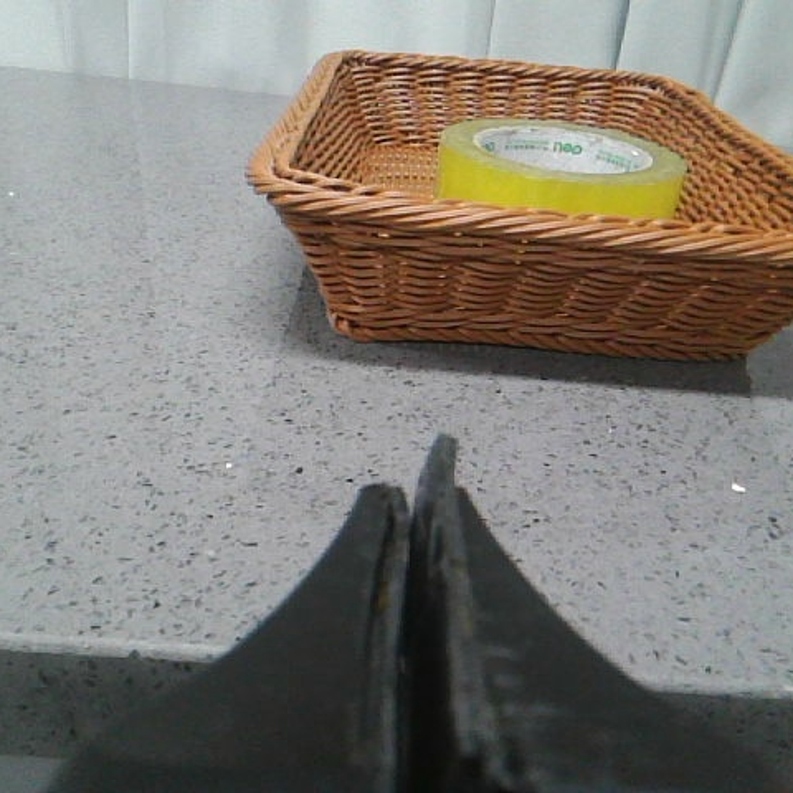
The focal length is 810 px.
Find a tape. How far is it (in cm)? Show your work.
Position in the image: (473, 164)
Endpoints: (438, 153), (683, 180)
Size in the image = sqrt((683 - 438)^2 + (180 - 153)^2) = 246 px
Physical size: about 10.4 cm
Distance from the camera = focal length * physical size / size in the image = 810 * 10.4 / 246 = 34.2 cm
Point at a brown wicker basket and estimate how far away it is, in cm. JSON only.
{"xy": [762, 238], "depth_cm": 27.1}
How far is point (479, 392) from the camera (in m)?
0.294
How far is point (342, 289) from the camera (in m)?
0.300
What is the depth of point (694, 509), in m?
0.244
